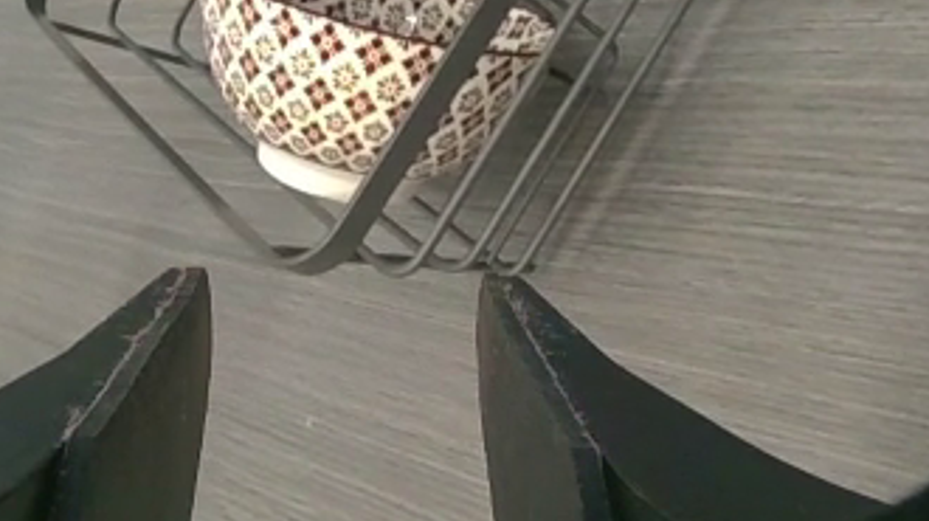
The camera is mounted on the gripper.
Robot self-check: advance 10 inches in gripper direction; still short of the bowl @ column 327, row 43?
No

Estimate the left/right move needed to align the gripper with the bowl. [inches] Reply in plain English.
From here, 0.2 inches to the left.

